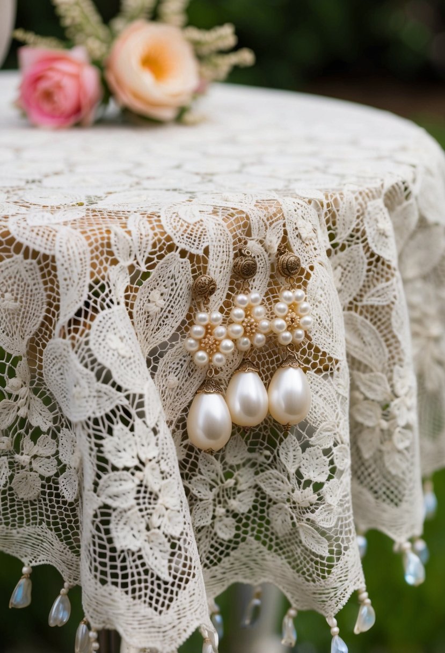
### How far would I have to move to get from the peach rose located at (x=152, y=70) to the pearl drop earring located at (x=290, y=337) in a straight line, in millimeters? Just the number.
222

### I'm checking: the beaded tassel located at (x=22, y=590) further than 700 mm from the camera?
no

### Tell me the distance from the camera to the white pearl bead located at (x=209, y=421). (in millimeters) Just the number.
342

